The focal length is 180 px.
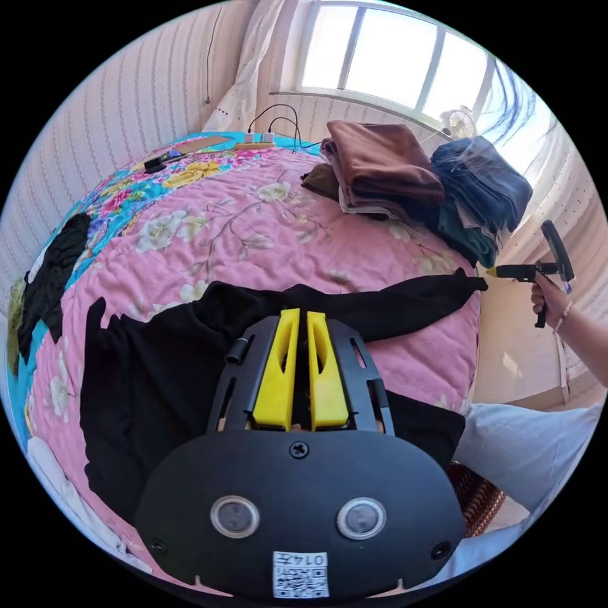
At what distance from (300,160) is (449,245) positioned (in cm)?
70.8

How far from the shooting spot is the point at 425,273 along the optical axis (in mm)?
397

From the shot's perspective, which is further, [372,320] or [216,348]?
[372,320]

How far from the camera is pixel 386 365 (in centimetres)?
27.3

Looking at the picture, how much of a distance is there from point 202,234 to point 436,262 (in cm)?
62.2

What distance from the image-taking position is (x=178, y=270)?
310 millimetres

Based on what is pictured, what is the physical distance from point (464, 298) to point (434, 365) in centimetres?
23.7

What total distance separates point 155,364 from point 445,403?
1.681 feet

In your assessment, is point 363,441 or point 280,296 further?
point 280,296

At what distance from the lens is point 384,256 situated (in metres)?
0.400

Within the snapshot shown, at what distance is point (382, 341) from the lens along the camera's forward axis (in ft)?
0.958

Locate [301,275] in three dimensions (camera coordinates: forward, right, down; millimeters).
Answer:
(346, -12, -71)

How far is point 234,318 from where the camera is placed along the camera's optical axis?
0.831 ft

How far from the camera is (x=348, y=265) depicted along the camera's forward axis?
0.369m

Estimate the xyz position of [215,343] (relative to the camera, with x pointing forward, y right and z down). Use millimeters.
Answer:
(233, -131, 46)

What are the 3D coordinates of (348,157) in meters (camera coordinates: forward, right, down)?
(0.344, 0.102, -0.388)

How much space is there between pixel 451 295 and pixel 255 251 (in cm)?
47.8

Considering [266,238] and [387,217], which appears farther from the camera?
[387,217]

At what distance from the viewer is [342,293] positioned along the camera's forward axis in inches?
13.15

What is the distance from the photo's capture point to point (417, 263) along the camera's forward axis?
0.411m

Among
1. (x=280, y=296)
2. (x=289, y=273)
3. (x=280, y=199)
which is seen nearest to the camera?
(x=280, y=296)

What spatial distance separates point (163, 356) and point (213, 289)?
135 mm

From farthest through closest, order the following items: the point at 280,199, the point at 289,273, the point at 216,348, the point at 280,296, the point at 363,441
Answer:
the point at 280,199 → the point at 289,273 → the point at 280,296 → the point at 216,348 → the point at 363,441
